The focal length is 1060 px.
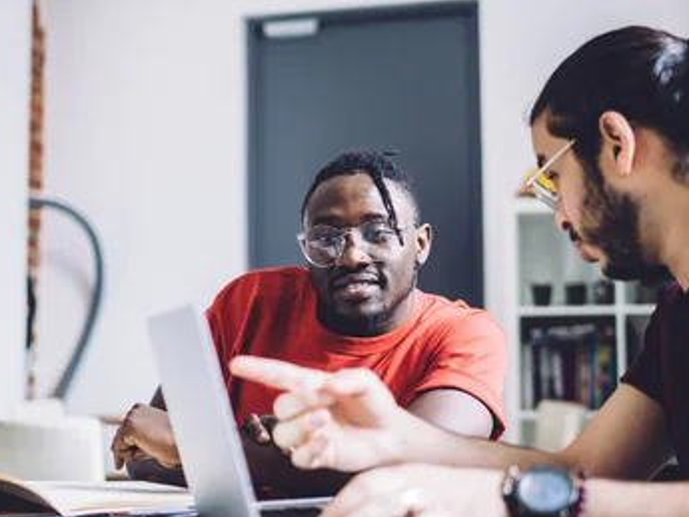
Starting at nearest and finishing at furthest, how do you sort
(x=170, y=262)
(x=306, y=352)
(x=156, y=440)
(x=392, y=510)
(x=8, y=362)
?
(x=392, y=510)
(x=156, y=440)
(x=306, y=352)
(x=8, y=362)
(x=170, y=262)

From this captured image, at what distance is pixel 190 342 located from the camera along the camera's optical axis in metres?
0.98

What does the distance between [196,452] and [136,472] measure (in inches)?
32.8

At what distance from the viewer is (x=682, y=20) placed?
175 inches

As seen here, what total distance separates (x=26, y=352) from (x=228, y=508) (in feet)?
12.1

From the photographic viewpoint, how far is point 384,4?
15.4ft

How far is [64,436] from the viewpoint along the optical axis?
2358 mm

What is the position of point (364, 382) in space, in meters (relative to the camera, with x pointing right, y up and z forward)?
(0.02, -0.13, 1.14)

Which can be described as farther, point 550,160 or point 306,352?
point 306,352

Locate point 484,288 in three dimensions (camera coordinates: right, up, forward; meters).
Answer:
(0.59, -0.13, 4.53)

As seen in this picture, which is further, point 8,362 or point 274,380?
point 8,362

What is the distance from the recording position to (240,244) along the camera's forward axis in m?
4.75

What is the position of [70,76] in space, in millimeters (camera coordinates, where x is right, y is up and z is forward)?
(-1289, 856, 4974)

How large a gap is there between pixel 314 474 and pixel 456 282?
10.1 ft

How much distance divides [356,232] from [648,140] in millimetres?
812

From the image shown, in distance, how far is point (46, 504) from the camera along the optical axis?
1268 millimetres

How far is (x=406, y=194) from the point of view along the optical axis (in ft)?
7.16

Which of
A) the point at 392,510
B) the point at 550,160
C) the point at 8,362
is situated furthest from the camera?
the point at 8,362

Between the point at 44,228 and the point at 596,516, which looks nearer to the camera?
the point at 596,516

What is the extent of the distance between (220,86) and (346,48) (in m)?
0.60

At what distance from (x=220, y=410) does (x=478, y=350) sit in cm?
109

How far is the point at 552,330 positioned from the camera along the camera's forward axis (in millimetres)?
4146

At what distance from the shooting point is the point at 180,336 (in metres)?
1.03
